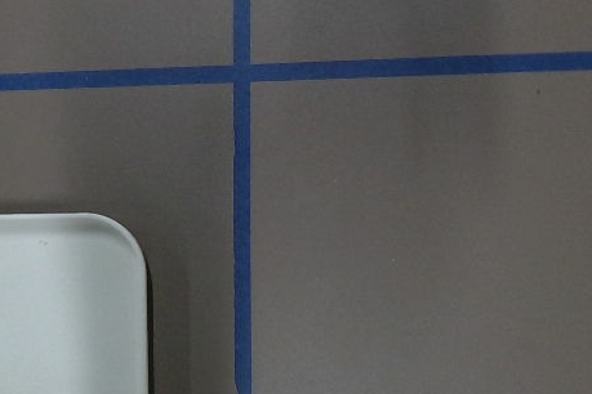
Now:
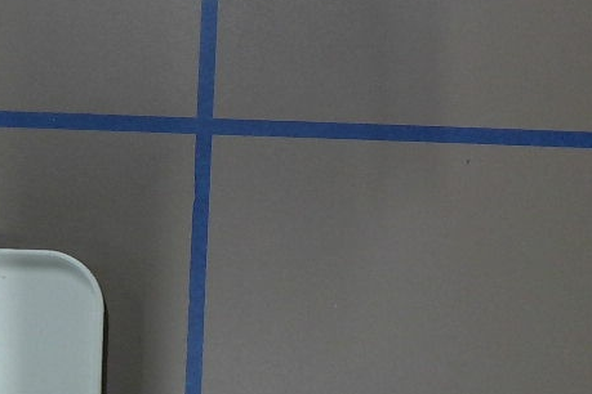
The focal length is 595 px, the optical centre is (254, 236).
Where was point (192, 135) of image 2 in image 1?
[230, 84]
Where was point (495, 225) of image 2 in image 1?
[573, 163]
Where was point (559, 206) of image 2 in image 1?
out of view
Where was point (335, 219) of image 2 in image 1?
[389, 165]
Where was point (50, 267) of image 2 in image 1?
[90, 230]
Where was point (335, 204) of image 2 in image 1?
[388, 148]
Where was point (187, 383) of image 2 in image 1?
[236, 347]
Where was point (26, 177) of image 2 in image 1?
[62, 139]
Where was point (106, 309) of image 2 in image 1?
[149, 272]
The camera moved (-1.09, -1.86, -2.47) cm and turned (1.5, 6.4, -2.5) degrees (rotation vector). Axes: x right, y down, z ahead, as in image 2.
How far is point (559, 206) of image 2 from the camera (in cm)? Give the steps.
Same point in image 1: out of view, so can't triangulate
Estimated depth ~ 37.3 cm
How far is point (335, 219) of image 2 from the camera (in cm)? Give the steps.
Same point in image 1: (389, 165)
Lens distortion: small
Without the rotation = (389, 165) rotated by (-1.5, -6.4, 2.5) degrees = (323, 186)
Shift in y = 186 - 219 = -33 px
Pixels from centre = 186 - 236 = -50 px
Depth = (focal length * move down - pixels from centre * move ahead) / shift = (595 * (-1.86) - (-50) * (-2.47)) / (-33) = (-1106.7 - 123.5) / (-33) = -1230.2 / (-33) = 37.3 cm
